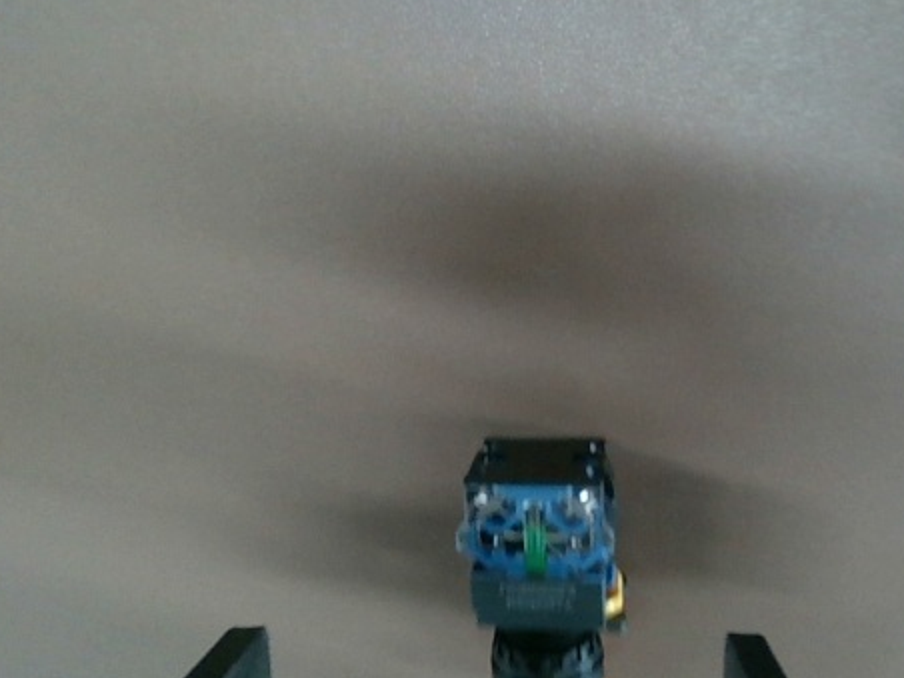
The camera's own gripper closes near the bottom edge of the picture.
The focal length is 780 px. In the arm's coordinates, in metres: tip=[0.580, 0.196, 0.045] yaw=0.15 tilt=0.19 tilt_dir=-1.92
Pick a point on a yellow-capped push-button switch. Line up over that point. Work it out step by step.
Yellow-capped push-button switch: pixel (539, 577)
Going straight down, the gripper lands at: (515, 600)
Error right in the picture ~ 0.005 m
Error up in the picture ~ 0.006 m
Picture right, in the arm's axes = (cos(yaw), sin(yaw)) = (cos(0.15), sin(0.15)) = (0.989, 0.149)
Picture up, in the arm's axes = (-sin(yaw), cos(yaw)) = (-0.149, 0.989)
Move = error right * picture right + error up * picture up = 0.005 * (0.989, 0.149) + 0.006 * (-0.149, 0.989) = (0.004, 0.007) m
New position = tip + move = (0.580, 0.196) + (0.004, 0.007) = (0.584, 0.203) m
Length of the move = sqrt(0.004**2 + 0.007**2) = 0.008 m
Lined up to begin with (within 0.02 m)? 0.008 < 0.02, so yes
